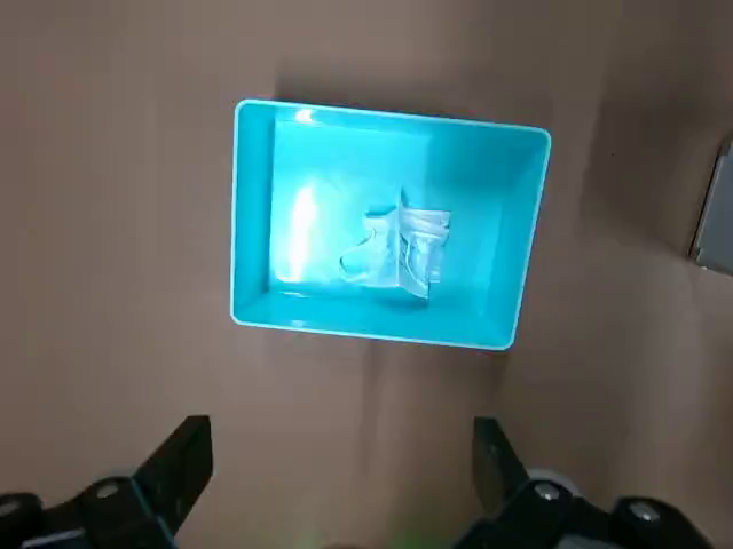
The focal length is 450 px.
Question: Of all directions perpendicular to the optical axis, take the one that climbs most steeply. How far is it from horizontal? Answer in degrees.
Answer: Approximately 13°.

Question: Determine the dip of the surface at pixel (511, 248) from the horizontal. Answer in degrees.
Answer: Approximately 86°.

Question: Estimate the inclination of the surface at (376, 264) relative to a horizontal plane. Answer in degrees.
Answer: Approximately 5°.

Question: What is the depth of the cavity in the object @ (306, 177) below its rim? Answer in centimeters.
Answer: Approximately 9.7 cm.

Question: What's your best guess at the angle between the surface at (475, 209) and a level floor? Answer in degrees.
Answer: Approximately 0°.

